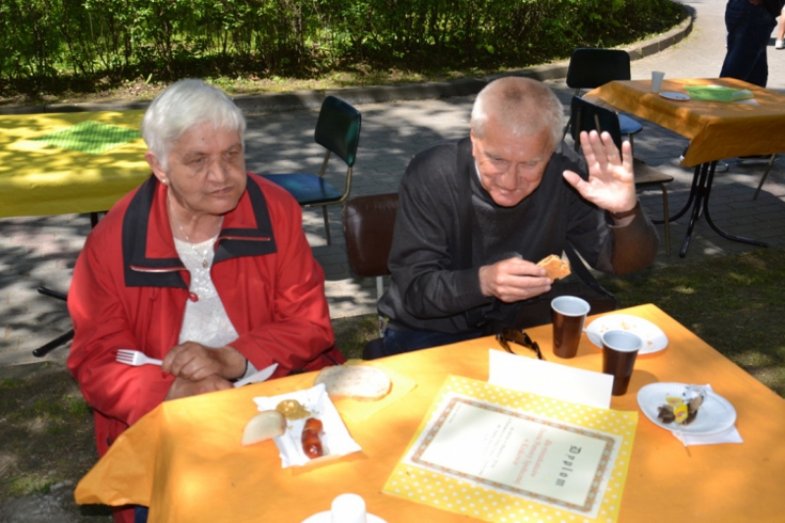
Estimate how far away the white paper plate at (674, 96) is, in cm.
564.8
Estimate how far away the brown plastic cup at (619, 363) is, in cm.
214.3
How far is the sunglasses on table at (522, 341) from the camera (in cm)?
235.9
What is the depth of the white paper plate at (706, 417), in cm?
206.1
